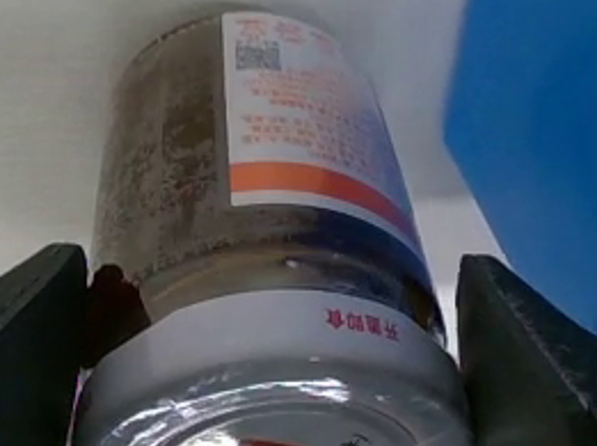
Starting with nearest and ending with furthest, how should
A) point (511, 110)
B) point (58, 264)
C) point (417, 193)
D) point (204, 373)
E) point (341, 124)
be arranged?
point (204, 373) → point (58, 264) → point (341, 124) → point (511, 110) → point (417, 193)

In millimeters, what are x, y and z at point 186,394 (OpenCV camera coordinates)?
(-14, 22, 115)

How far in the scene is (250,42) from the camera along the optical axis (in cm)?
17.4

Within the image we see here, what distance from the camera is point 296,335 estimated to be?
0.117 m

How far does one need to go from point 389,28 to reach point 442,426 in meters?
0.116

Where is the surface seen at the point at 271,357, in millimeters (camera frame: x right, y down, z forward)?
(-3, 17, 115)

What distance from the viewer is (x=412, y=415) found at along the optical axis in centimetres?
12.2

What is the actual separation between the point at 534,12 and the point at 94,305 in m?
0.101

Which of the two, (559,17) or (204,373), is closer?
(204,373)

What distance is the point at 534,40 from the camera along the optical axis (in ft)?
0.571

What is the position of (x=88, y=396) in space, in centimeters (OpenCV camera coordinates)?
(-2.9, 2.4, 12.5)

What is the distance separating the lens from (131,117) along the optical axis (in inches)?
6.73

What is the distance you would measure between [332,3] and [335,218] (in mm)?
85

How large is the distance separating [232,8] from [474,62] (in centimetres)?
5.7

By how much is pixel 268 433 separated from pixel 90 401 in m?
0.025

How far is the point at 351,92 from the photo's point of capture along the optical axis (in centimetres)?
17.3

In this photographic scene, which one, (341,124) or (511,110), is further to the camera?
(511,110)

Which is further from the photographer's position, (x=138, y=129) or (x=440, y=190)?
(x=440, y=190)

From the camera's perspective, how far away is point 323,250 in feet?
0.429

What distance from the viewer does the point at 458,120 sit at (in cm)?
21.8

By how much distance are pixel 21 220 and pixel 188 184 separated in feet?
0.327

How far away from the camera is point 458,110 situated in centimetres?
21.8

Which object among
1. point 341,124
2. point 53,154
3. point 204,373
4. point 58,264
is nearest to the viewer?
point 204,373
